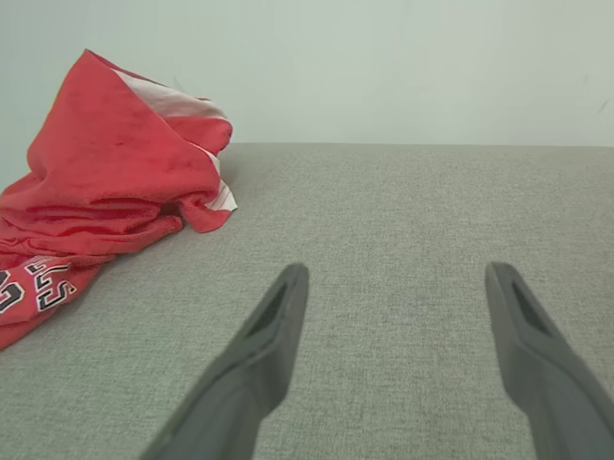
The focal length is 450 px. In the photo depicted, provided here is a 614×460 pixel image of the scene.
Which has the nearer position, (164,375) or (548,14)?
(164,375)

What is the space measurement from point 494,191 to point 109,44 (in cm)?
57.0

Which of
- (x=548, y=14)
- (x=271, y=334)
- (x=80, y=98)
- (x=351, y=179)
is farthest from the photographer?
(x=548, y=14)

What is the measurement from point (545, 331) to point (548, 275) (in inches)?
7.11

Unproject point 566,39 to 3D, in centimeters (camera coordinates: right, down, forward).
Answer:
(32.1, -24.2, 51.0)

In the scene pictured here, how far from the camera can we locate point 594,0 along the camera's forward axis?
483 mm

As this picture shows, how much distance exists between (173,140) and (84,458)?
0.203 metres

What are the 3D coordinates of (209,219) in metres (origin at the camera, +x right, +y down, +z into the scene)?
(-0.067, -0.007, 0.326)

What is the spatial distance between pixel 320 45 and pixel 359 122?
0.360 feet

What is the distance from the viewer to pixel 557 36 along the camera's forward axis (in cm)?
51.1

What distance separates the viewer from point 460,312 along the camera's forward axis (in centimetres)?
22.0

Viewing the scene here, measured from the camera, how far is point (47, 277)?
0.264 m

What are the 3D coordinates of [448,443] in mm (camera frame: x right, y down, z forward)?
(58, 89, 168)

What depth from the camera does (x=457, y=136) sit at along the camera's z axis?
0.598m

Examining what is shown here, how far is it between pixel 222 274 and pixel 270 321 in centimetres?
19.7

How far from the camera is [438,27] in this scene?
1.784 feet

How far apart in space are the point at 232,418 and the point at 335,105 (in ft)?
1.927

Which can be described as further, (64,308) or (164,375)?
(64,308)

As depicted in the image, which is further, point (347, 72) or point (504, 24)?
point (347, 72)

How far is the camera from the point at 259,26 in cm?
59.9

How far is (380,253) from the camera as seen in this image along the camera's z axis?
0.271m

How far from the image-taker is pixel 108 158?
0.996 ft

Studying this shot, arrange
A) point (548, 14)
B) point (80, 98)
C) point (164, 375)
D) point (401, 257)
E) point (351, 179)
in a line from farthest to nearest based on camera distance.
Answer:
point (548, 14) → point (351, 179) → point (80, 98) → point (401, 257) → point (164, 375)
